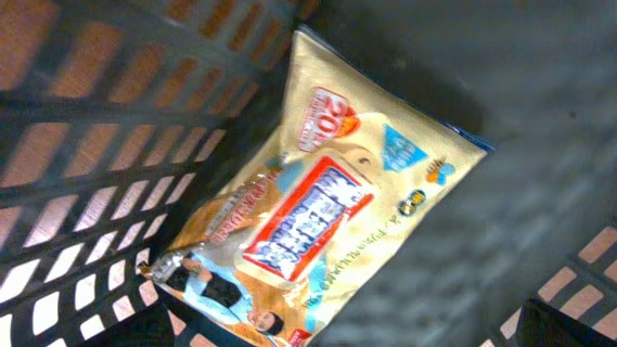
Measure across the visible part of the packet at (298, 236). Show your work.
Physical size: about 18.9 cm
Endpoints: (236, 334), (390, 94)
Size in pixels = sqrt((390 - 236)^2 + (334 - 94)^2) = 285 px
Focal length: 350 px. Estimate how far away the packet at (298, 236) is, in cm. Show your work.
Depth = focal length * physical size / size in pixels = 350 * 18.9 / 285 = 23.2 cm
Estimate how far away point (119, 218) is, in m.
0.189
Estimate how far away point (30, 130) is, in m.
0.108
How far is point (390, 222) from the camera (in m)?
0.226
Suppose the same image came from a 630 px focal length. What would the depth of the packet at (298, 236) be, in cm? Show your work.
Depth = focal length * physical size / size in pixels = 630 * 18.9 / 285 = 41.8 cm
